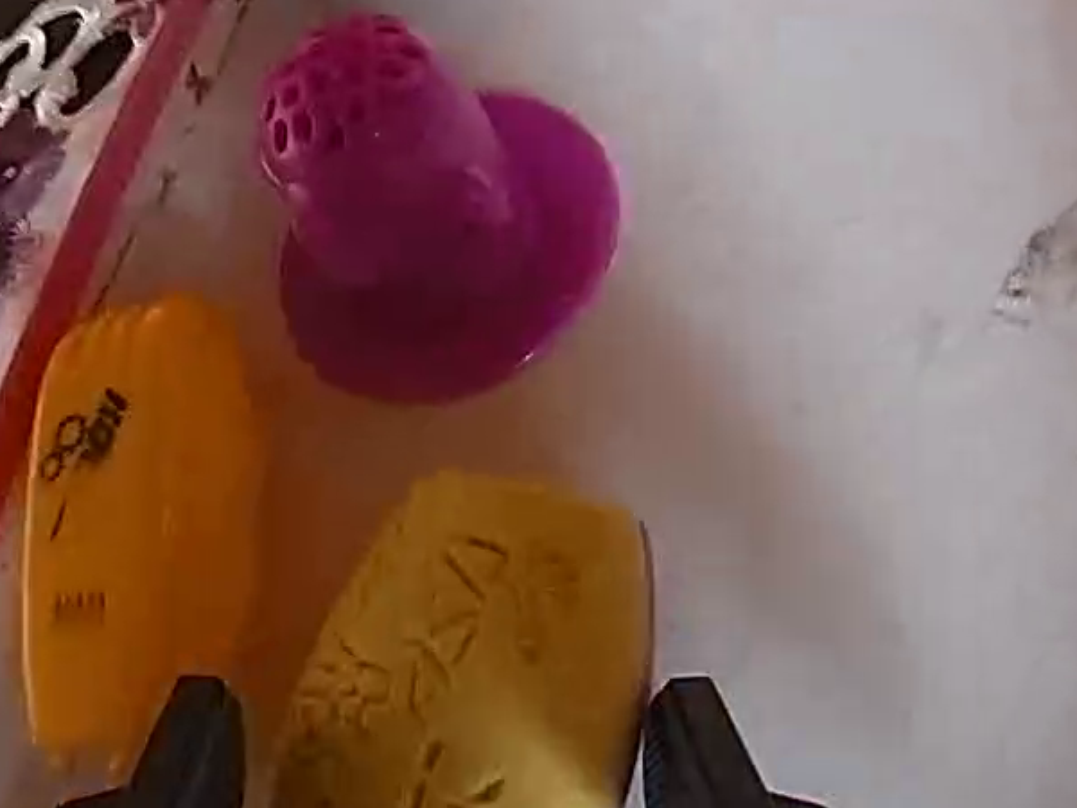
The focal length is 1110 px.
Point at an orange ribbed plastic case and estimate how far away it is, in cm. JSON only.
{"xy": [139, 526], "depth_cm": 13.7}
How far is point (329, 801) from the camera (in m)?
0.114
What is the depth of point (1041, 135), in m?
0.145
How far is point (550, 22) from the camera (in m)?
0.188
